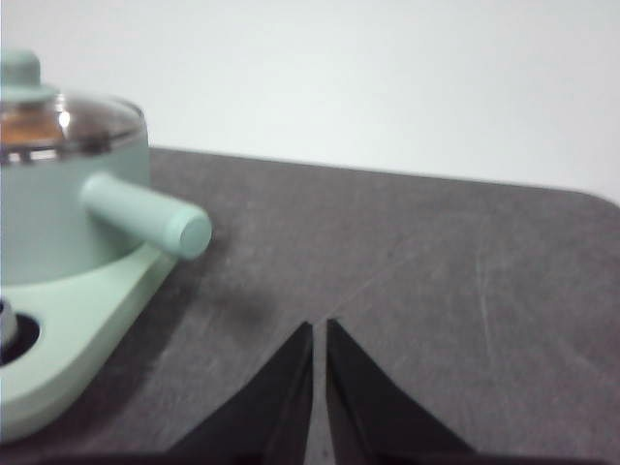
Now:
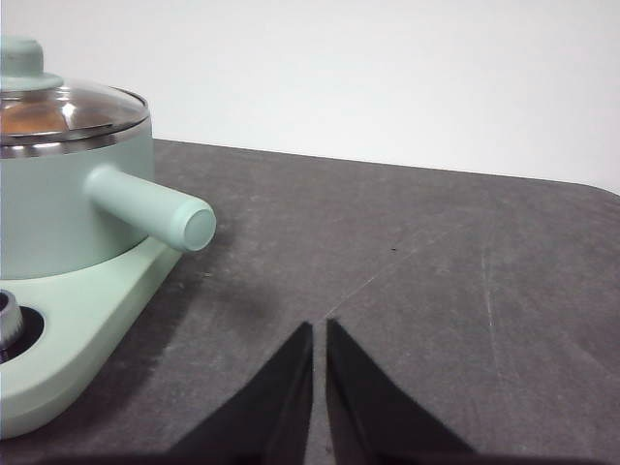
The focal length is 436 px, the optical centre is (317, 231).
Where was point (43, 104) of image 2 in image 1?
[39, 114]
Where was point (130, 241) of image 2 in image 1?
[125, 248]
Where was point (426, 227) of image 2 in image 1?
[422, 232]
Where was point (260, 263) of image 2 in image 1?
[256, 270]
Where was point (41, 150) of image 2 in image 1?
[37, 159]
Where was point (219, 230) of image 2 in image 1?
[215, 236]
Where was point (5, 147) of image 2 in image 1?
[3, 156]
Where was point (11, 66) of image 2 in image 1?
[8, 75]
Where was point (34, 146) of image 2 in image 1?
[30, 155]
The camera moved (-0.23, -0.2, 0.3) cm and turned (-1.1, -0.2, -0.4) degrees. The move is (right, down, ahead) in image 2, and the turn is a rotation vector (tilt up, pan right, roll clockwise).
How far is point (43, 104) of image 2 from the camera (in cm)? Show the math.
Same point in image 1: (39, 114)
Lens distortion: small
Corrected for the turn = (39, 114) rotated by (1.1, 0.2, 0.4) degrees = (40, 103)
Disparity in x = 40 - 43 = -3 px, too small to triangulate
Depth ~ 26.8 cm
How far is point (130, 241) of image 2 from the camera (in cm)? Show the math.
Same point in image 1: (125, 248)
Lens distortion: small
Corrected for the turn = (125, 248) rotated by (1.1, 0.2, 0.4) degrees = (127, 238)
Disparity in x = 127 - 130 = -3 px, too small to triangulate
Depth ~ 31.5 cm
